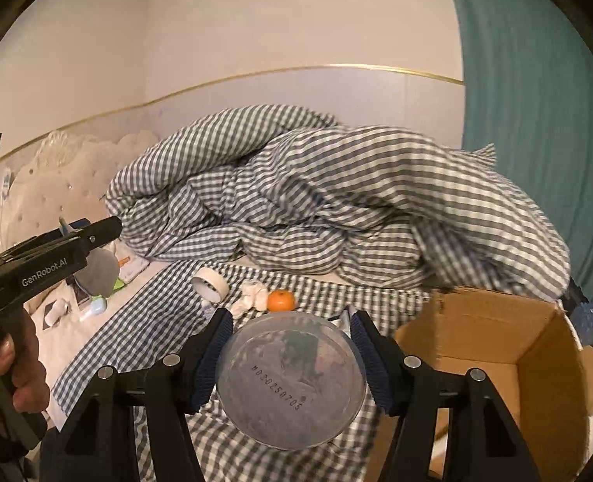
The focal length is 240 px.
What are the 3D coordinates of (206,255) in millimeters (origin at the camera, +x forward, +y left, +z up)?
(606, 236, -37)

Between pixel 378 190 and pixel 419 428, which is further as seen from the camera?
pixel 378 190

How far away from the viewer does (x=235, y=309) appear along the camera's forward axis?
16.92 inches

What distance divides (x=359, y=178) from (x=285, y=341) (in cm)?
35.5

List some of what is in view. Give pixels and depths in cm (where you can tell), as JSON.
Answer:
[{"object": "open cardboard box", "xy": [526, 379]}, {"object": "tape roll", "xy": [211, 288]}, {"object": "crumpled white cloth", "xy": [250, 297], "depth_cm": 45.5}, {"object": "clear plastic bottle", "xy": [291, 383]}]

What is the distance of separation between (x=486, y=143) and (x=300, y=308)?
1381mm

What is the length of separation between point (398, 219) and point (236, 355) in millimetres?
442

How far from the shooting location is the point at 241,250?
0.631 m

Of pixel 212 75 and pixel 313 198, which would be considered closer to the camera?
pixel 313 198

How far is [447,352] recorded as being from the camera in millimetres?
311

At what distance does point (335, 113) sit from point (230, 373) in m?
1.313

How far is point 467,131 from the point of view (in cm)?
96.3

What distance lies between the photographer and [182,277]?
56.4 cm

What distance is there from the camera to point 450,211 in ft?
0.992

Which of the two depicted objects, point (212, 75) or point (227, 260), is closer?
point (227, 260)

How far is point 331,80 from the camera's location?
1.049 meters

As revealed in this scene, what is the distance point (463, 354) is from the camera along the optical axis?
0.299 metres

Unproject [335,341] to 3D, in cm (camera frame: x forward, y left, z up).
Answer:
(9.9, -1.7, -4.4)
